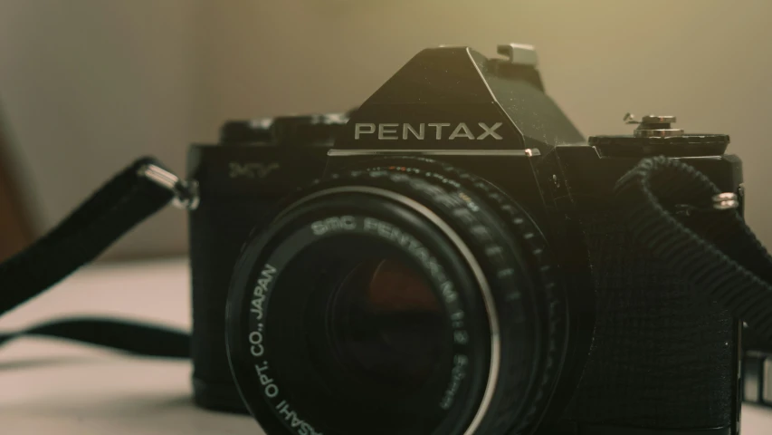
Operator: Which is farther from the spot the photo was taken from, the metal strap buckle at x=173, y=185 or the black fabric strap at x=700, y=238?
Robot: the metal strap buckle
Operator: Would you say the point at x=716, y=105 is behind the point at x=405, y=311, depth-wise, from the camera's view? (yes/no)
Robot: yes
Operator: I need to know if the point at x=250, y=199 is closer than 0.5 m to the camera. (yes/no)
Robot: yes
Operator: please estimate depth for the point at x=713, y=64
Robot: 0.441 m
